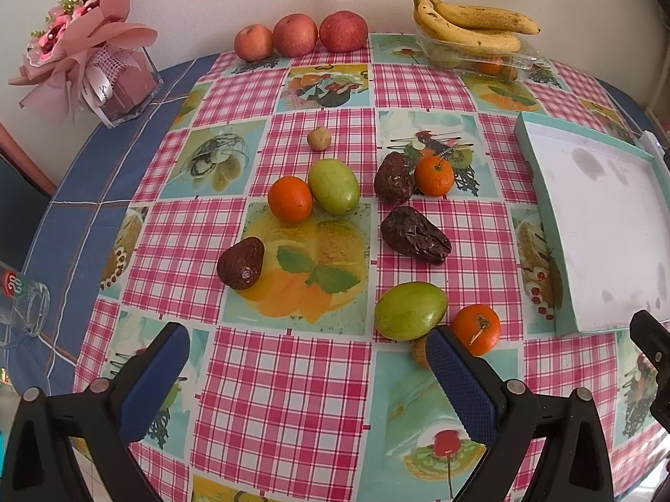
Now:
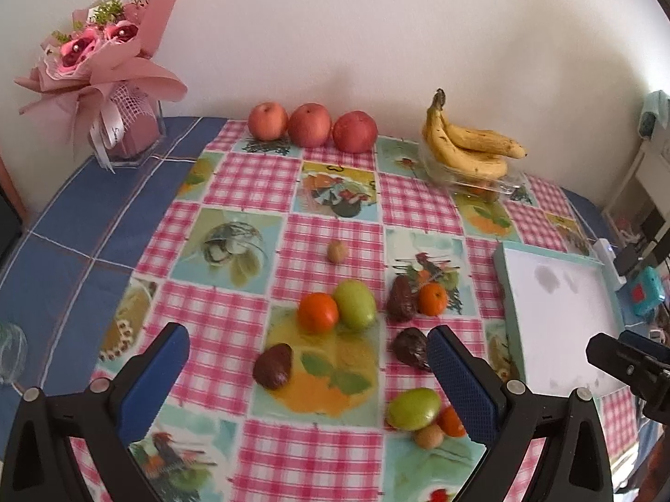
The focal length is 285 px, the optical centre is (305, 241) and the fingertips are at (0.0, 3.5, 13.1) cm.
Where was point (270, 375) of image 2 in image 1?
[236, 273]
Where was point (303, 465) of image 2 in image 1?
[273, 381]
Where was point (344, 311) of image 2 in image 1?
[319, 194]
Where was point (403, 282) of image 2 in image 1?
[394, 157]
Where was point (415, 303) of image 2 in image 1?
[411, 179]
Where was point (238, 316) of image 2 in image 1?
[217, 220]
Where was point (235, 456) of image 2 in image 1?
[204, 369]
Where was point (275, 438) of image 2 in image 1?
[245, 348]
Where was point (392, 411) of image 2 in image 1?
[380, 313]
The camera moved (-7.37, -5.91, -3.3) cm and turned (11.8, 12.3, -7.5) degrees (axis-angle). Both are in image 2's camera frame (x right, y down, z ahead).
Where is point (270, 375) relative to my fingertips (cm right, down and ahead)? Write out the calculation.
In image 1: (236, 273)
Lens distortion: small
Without the rotation = (236, 273) rotated by (-11.8, -12.3, 7.5) degrees = (153, 325)
Parallax in x = 153 − 270 = -117 px
Pixels from centre = 153 − 305 = -152 px
Depth = (focal length × move right − pixels from centre × move ahead) / parallax = (285 × (-7.37) − (-152) × (-3.3)) / (-117) = (-2100.45 − 501.6) / (-117) = -2602.05 / (-117) = 22.2 cm
Right of the camera ≈ -2.9 cm
Down from the camera ≈ 11.4 cm
From the fingertips = (right, down, depth) − fingertips = (-2.9, 11.4, 22.2) − (0.0, 3.5, 13.1) = (-2.9, 7.9, 9.1) cm
Would closing now pinch that exact spot? no
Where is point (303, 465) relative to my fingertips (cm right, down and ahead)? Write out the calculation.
In image 1: (273, 381)
Lens distortion: large, but it has little effect on this depth
Without the rotation = (273, 381) rotated by (-11.8, -12.3, 7.5) degrees = (172, 464)
Parallax in x = 172 − 303 = -131 px
Pixels from centre = 172 − 305 = -133 px
Depth = (focal length × move right − pixels from centre × move ahead) / parallax = (285 × (-7.37) − (-133) × (-3.3)) / (-131) = (-2100.45 − 438.9) / (-131) = -2539.35 / (-131) = 19.4 cm
Right of the camera ≈ -0.1 cm
Down from the camera ≈ 19.8 cm
From the fingertips = (right, down, depth) − fingertips = (-0.1, 19.8, 19.4) − (0.0, 3.5, 13.1) = (-0.1, 16.3, 6.3) cm
Would closing now pinch that exact spot? no
